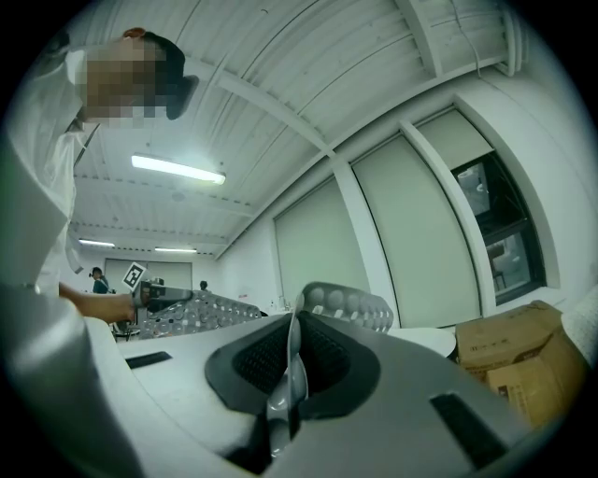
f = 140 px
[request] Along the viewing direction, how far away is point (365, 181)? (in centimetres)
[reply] Approx. 155.5 cm.
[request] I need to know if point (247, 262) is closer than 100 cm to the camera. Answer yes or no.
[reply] No.
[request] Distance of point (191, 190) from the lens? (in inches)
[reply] Approx. 75.8 in.
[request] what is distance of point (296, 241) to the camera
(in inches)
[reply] Approx. 90.3 in.
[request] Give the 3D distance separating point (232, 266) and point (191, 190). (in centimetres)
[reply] Approx. 235.4 cm.
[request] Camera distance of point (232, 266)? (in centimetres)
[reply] Approx. 371.0 cm.
